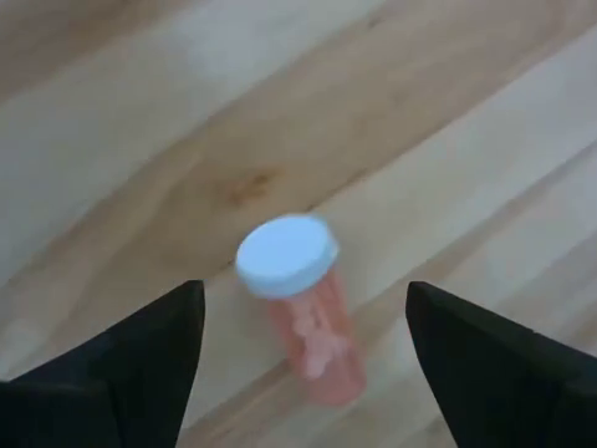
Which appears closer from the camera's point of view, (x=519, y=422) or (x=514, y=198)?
(x=519, y=422)

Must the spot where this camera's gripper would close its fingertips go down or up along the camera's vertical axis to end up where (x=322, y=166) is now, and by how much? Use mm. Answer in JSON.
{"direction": "up", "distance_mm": 37}

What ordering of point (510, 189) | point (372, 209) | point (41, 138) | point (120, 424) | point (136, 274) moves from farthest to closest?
point (510, 189) > point (372, 209) > point (136, 274) > point (41, 138) > point (120, 424)

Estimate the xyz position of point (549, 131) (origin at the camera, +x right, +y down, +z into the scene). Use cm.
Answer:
(8.8, -3.3, 14.8)

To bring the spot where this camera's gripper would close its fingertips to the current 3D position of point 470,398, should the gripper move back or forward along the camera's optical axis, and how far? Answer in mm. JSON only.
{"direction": "back", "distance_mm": 30}

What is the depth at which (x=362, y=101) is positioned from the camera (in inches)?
4.48

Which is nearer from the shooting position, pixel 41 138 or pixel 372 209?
pixel 41 138

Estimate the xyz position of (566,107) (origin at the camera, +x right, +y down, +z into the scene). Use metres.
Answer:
(0.093, -0.041, 0.147)

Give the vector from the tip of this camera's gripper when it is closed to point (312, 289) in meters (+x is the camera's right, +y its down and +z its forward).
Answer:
(0.002, 0.000, 0.014)

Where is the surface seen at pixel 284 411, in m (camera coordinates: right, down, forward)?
(-0.006, 0.072, 0.154)

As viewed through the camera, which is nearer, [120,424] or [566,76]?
[120,424]

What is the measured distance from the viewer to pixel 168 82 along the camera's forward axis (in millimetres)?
92

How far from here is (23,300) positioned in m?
0.098

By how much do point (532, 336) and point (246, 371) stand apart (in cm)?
9.2

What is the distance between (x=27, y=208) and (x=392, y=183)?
10.1cm

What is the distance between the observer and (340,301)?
139 mm

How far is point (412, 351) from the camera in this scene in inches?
6.66

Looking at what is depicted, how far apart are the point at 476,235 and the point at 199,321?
110 millimetres

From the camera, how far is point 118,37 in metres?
0.084

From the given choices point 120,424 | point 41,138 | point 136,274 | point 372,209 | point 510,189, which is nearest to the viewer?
point 120,424

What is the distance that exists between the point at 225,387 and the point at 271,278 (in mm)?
51

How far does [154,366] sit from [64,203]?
0.048 meters

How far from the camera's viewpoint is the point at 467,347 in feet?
0.265

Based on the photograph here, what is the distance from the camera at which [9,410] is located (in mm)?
37

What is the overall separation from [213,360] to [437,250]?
0.289ft

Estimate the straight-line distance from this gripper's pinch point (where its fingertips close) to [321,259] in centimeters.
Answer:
1.2

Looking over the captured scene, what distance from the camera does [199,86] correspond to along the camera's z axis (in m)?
0.095
